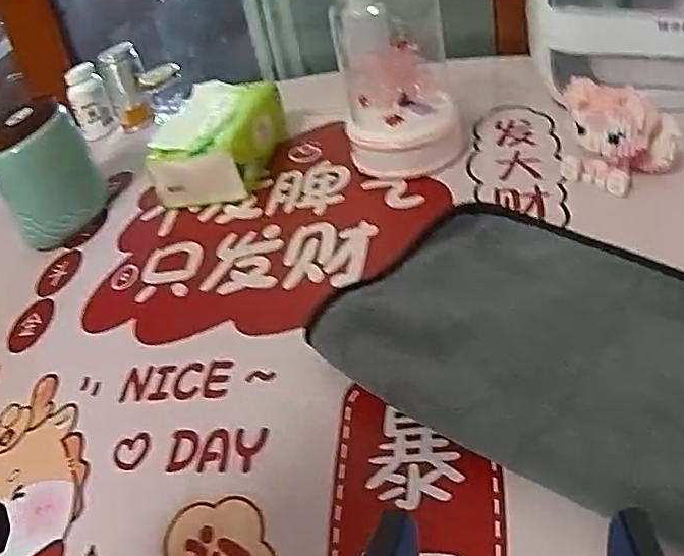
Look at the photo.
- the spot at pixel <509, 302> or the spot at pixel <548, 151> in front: the spot at pixel <509, 302>
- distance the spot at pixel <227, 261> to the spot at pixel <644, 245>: 13.2 in
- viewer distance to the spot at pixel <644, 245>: 16.6 in
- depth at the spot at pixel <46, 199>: 23.1 in
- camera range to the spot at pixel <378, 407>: 14.8 in
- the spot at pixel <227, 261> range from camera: 20.6 in
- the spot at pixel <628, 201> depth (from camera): 18.2 in
